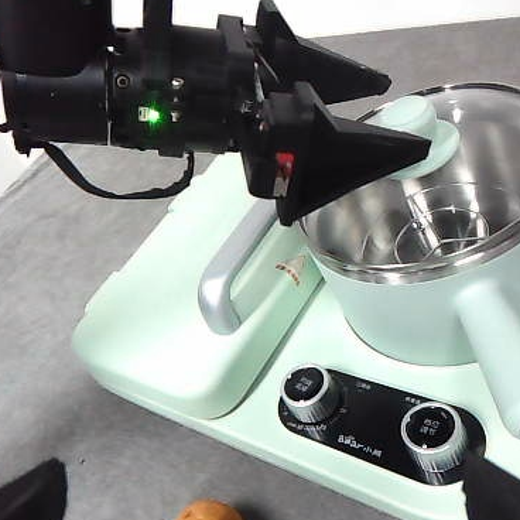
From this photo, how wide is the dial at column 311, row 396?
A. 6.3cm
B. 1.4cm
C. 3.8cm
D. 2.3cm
C
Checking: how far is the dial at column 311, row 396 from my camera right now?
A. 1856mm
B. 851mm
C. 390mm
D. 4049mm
C
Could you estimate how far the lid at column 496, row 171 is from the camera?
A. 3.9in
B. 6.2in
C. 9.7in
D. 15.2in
D
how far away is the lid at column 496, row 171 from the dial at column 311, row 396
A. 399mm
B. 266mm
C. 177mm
C
